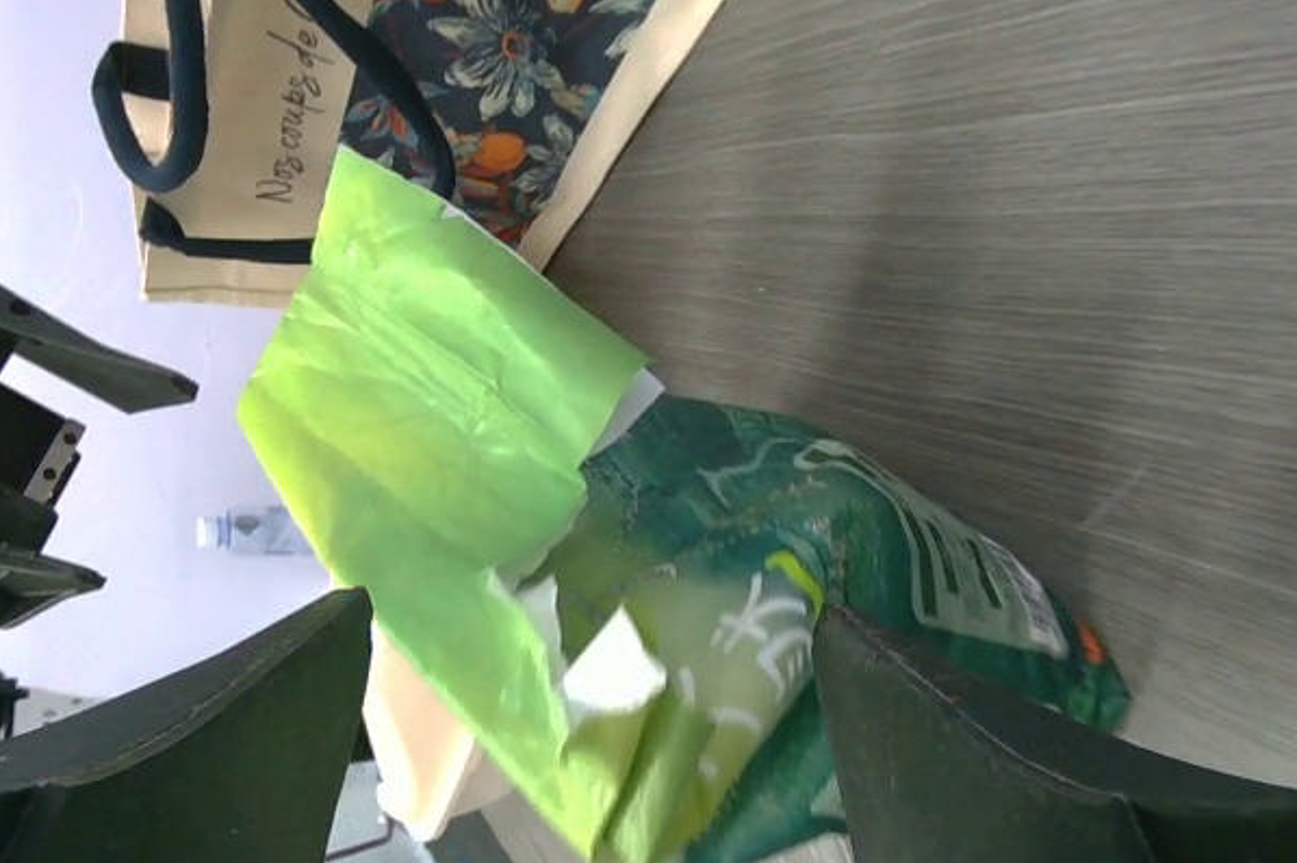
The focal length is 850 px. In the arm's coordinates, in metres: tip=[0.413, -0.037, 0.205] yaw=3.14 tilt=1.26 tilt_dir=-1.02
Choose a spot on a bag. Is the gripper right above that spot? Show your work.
Bag: at (224, 200)
Going straight down, the gripper lands at: (1146, 603)
Error right in the image ≈ -0.385 m
Error up in the image ≈ 0.219 m
Image right, in the arm's axes = (cos(yaw), sin(yaw)) = (cos(3.14), sin(3.14)) = (-1.000, 0.002)
Image up, in the arm's axes = (-sin(yaw), cos(yaw)) = (-0.002, -1.000)
Move = error right × image right + error up × image up = -0.385 × (-1.000, 0.002) + 0.219 × (-0.002, -1.000) = (0.385, -0.220) m
Target = tip + move = (0.413, -0.037) + (0.385, -0.220) = (0.798, -0.257) m
Distance to move = √(0.385² + (-0.220)²) = 0.443 m
Lined up (within 0.02 m)? 0.443 ≥ 0.02, so no
